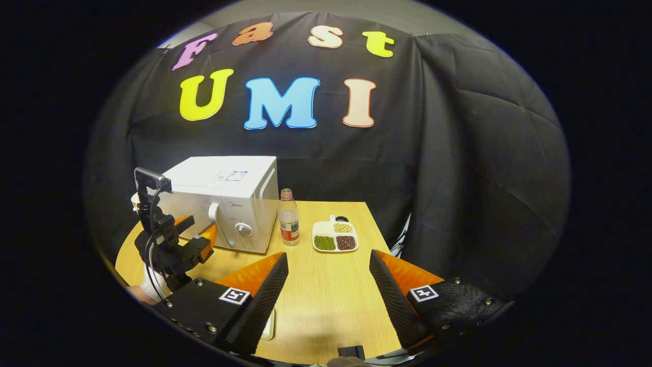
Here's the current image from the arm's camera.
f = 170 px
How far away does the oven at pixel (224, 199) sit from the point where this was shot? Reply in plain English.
That's 32.6 centimetres.
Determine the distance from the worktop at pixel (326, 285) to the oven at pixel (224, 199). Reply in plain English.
Roughly 36.6 centimetres.
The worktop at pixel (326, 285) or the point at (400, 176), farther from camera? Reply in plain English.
The point at (400, 176), I'd say.
